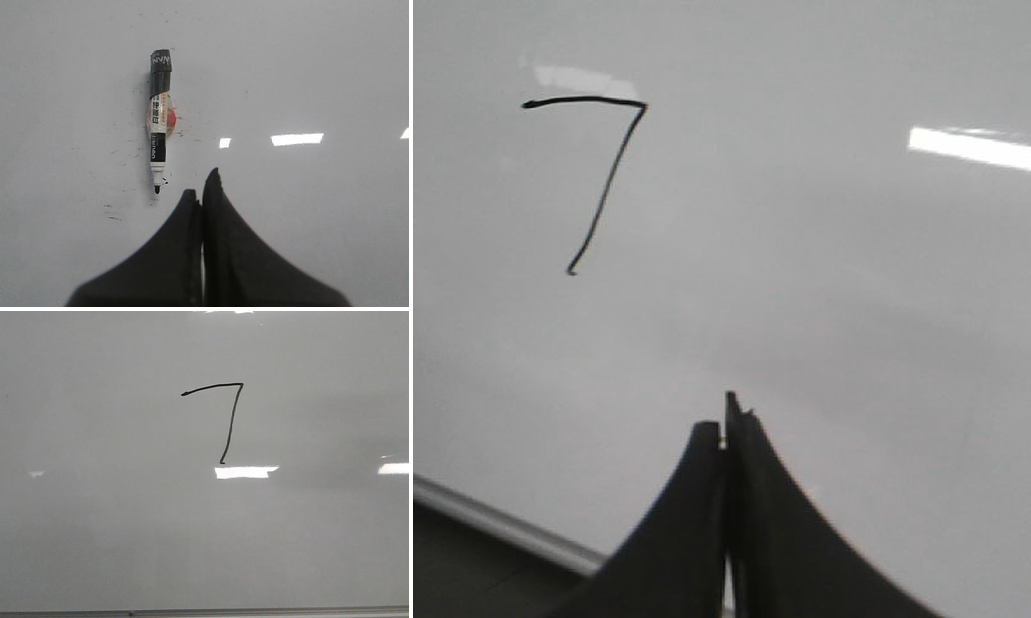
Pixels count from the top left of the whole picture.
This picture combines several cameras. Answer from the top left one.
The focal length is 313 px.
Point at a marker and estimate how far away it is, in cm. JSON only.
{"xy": [158, 118], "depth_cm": 29.7}
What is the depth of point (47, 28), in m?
0.34
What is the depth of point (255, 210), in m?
0.31
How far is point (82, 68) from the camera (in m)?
0.33
